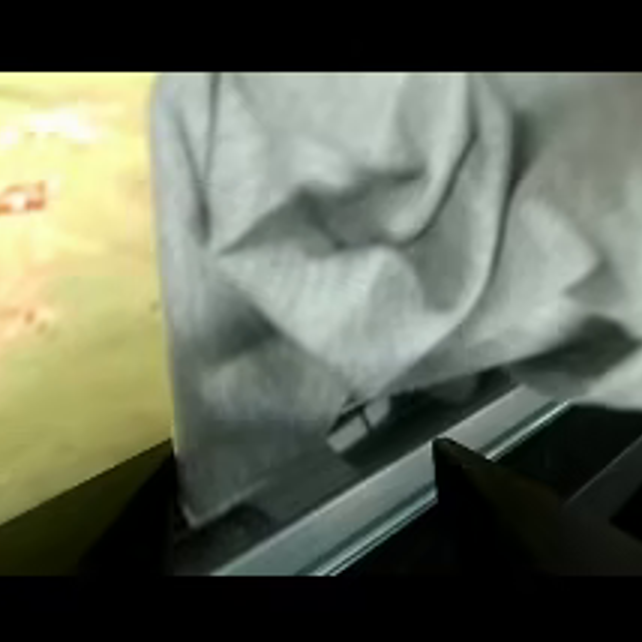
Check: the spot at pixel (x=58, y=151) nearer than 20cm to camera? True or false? true
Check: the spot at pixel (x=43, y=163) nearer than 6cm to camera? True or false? false
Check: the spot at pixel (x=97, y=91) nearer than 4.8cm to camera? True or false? false
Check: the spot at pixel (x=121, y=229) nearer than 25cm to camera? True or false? true
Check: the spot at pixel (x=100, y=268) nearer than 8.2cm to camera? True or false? false
